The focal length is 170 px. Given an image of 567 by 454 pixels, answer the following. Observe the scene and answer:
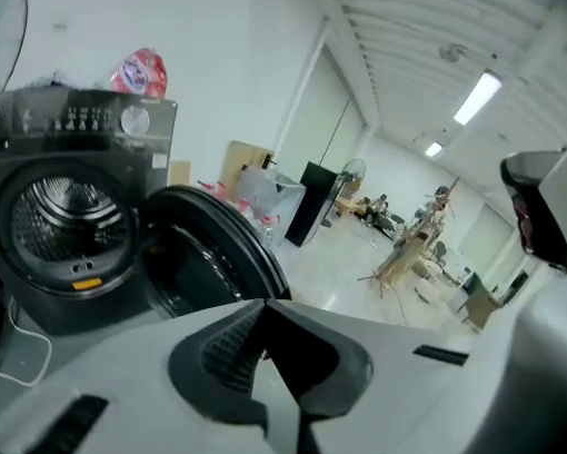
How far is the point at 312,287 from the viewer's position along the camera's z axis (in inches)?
66.21

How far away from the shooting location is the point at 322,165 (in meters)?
3.42

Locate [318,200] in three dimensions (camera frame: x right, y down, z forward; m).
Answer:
(0.420, -0.309, 1.979)

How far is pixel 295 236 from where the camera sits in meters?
2.21

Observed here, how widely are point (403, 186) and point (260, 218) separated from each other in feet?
17.06

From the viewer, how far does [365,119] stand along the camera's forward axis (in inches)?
154.38

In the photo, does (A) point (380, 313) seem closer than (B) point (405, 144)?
Yes

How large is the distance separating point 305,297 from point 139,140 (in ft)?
5.26

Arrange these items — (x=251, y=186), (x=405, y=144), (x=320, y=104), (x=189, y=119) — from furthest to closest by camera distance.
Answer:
(x=405, y=144), (x=320, y=104), (x=251, y=186), (x=189, y=119)

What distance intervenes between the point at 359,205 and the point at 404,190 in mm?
1529

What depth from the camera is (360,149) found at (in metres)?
4.57

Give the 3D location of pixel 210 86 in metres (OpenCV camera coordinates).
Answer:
(-0.494, -1.005, 0.896)

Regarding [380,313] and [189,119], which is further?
[380,313]

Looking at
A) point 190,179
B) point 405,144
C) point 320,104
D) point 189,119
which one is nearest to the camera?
point 189,119

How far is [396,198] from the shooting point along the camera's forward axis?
471.0 centimetres

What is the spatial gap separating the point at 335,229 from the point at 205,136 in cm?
291.4

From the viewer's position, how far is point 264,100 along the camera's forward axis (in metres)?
1.32

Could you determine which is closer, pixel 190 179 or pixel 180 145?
pixel 180 145

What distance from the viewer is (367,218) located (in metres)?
4.66

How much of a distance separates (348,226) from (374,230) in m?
1.13

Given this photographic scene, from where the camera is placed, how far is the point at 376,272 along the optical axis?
2.40 meters

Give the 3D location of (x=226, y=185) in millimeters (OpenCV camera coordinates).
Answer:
(-562, -413, 1559)

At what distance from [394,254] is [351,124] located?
3.11m
